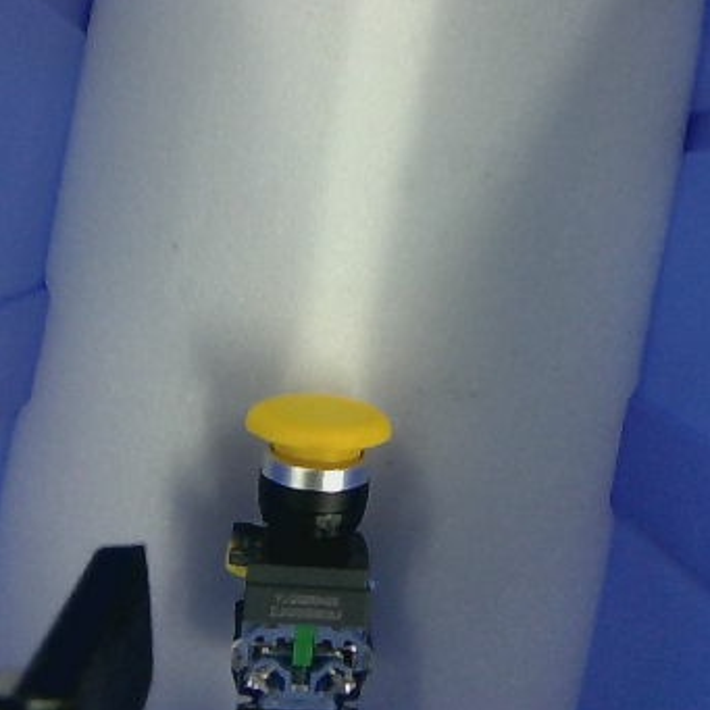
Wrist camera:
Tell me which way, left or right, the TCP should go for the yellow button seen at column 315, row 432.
left
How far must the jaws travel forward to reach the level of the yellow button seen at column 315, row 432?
11.4 centimeters
